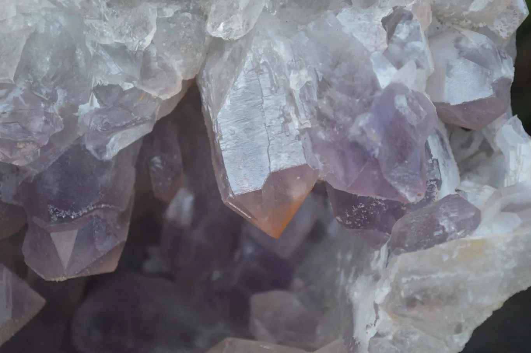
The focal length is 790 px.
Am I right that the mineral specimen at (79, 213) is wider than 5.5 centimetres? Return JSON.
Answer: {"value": false}
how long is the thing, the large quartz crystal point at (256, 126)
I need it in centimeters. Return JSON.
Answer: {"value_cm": 3.5}
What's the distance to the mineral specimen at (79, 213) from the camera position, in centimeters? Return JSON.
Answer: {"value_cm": 15.4}
